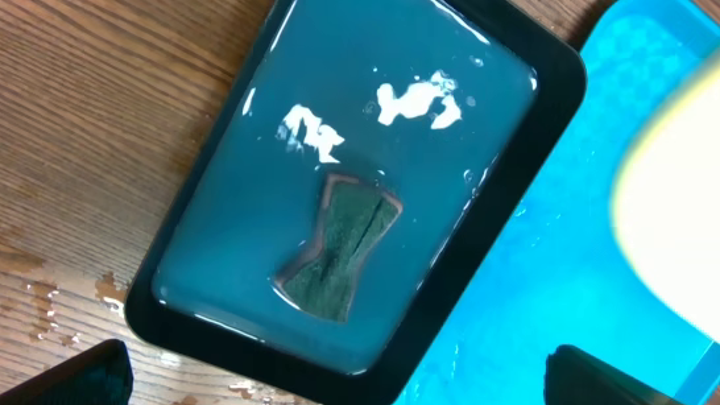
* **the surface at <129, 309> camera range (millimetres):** 236
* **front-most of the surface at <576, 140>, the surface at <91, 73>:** surface at <91, 73>
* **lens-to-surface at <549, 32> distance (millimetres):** 250
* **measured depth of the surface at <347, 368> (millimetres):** 315
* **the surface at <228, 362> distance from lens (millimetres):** 261
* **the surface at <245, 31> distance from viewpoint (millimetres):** 250
